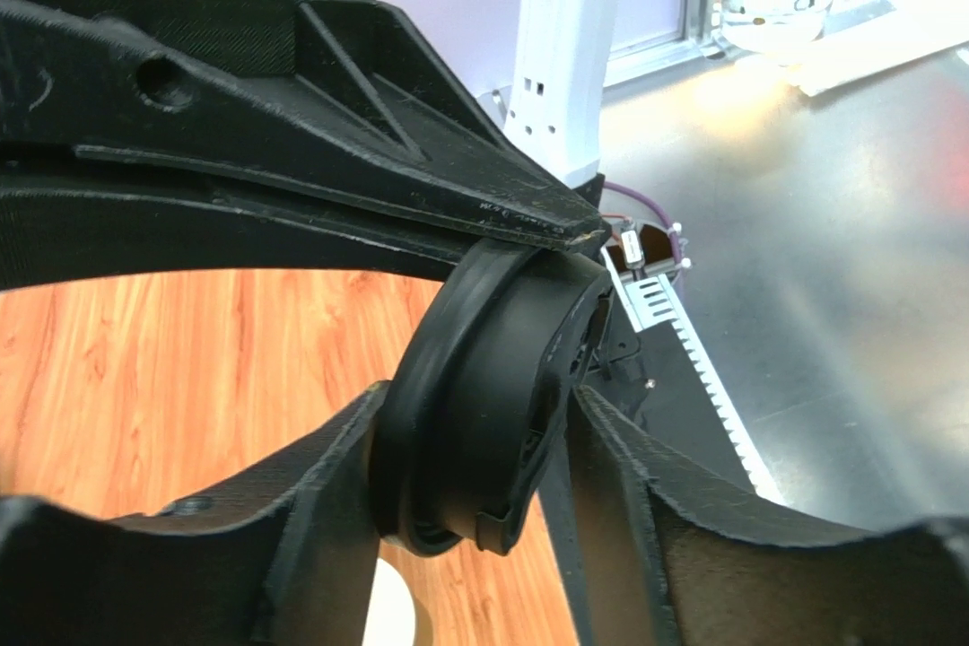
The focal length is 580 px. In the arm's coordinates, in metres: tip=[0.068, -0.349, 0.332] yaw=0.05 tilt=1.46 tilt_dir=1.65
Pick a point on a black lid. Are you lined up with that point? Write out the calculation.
Black lid: at (483, 405)
Going straight down, the gripper lands at: (481, 402)
Gap right in the picture ≈ 0.009 m
Gap up in the picture ≈ -0.018 m
Picture right, in the arm's axes = (cos(yaw), sin(yaw)) = (cos(0.05), sin(0.05)) = (0.999, 0.050)
Picture up, in the arm's axes = (-sin(yaw), cos(yaw)) = (-0.050, 0.999)
Move = gap right · picture right + gap up · picture up = 0.009 · (0.999, 0.050) + (-0.018) · (-0.050, 0.999) = (0.010, -0.018) m
Target = tip + move = (0.068, -0.349) + (0.010, -0.018) = (0.078, -0.367) m
Distance to move = √(0.010² + (-0.018)²) = 0.021 m
Lined up (within 0.02 m)? 0.021 ≥ 0.02, so no
